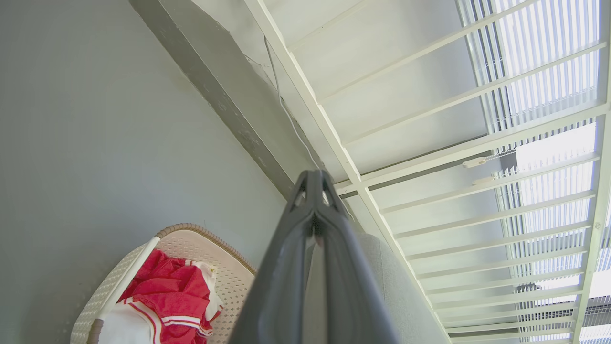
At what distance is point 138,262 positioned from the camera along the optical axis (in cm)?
28.3
